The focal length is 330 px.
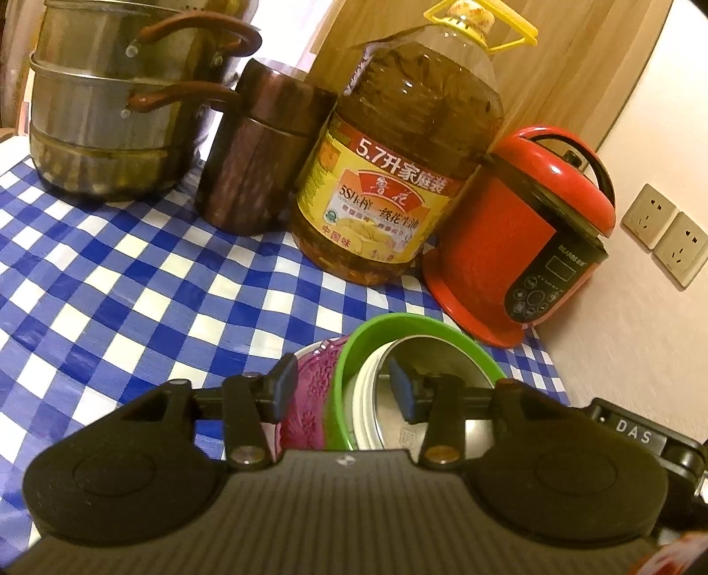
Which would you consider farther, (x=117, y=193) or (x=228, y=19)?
(x=117, y=193)

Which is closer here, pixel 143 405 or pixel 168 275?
pixel 143 405

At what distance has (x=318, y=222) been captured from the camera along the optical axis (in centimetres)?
35.4

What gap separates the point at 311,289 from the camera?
1.152 feet

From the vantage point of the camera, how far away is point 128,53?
0.616 ft

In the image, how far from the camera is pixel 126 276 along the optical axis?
255 mm

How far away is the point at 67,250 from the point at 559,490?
36.6 centimetres

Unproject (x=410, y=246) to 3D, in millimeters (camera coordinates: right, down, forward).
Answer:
(73, -37, 362)

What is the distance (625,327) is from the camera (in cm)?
35.4

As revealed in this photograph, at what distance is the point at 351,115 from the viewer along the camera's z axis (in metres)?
0.293

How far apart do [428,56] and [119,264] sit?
34.2 cm

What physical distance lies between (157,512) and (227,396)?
4.9cm

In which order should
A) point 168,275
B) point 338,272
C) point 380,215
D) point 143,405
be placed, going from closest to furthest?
point 143,405, point 168,275, point 380,215, point 338,272

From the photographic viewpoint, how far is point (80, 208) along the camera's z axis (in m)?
0.273

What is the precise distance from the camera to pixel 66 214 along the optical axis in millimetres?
256

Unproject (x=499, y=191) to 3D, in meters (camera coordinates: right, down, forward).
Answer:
(0.182, -0.103, 0.347)

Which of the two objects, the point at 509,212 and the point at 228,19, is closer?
the point at 228,19

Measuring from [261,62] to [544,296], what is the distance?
0.418 m

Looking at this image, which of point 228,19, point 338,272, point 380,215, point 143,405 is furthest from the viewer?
point 338,272

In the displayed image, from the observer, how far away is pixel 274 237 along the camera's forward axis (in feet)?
1.308

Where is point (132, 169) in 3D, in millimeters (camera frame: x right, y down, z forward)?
(-233, -121, 294)

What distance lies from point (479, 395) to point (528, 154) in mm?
338

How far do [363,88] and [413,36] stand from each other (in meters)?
0.078
